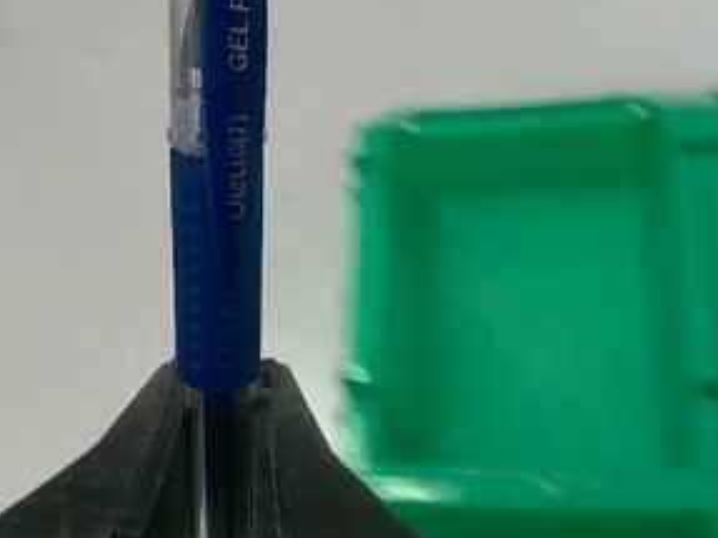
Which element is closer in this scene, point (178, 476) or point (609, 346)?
point (178, 476)

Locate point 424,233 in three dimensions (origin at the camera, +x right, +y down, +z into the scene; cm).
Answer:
(2.8, -1.5, 43.5)

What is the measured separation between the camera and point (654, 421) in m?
0.385

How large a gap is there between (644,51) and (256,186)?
0.396 m

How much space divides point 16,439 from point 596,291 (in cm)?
25.9

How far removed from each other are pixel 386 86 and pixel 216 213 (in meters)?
0.382

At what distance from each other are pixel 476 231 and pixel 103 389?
0.587 feet

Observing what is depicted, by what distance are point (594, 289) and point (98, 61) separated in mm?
283

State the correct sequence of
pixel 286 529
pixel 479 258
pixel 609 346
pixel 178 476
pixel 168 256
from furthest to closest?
pixel 168 256 > pixel 479 258 > pixel 609 346 > pixel 178 476 > pixel 286 529

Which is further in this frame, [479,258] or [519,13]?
[519,13]

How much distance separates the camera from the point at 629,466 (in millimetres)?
380

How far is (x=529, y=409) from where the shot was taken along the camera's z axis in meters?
0.397

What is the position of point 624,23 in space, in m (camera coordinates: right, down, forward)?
(0.123, -0.115, 0.472)

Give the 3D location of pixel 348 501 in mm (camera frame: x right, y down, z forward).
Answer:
(-1, 22, 92)

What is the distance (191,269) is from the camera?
4.30 inches

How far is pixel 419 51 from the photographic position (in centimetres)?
48.3

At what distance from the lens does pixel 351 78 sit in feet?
1.584

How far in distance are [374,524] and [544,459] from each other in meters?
0.313

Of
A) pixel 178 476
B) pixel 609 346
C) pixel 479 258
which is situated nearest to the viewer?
pixel 178 476

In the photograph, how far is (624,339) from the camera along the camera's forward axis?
15.82 inches

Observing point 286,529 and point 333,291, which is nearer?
point 286,529

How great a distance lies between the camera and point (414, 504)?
308mm

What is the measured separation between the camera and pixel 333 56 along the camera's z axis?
1.608ft
